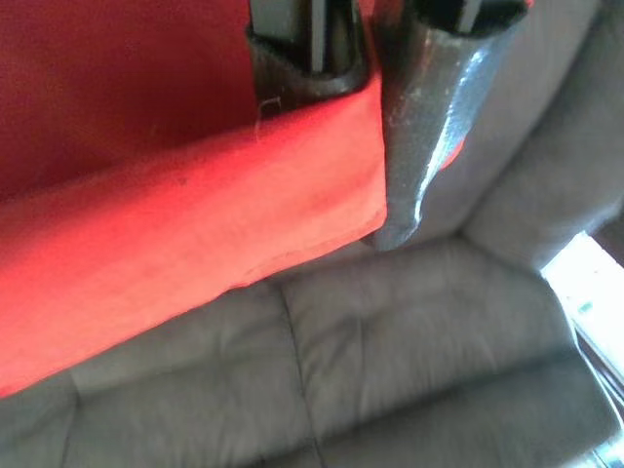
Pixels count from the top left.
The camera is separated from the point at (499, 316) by 0.89 m.
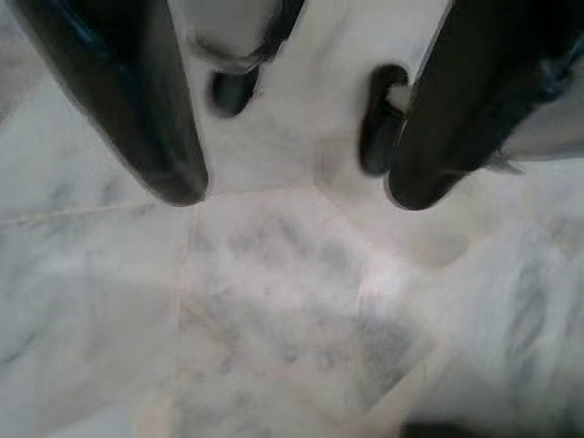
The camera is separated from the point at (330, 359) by 0.66 m.
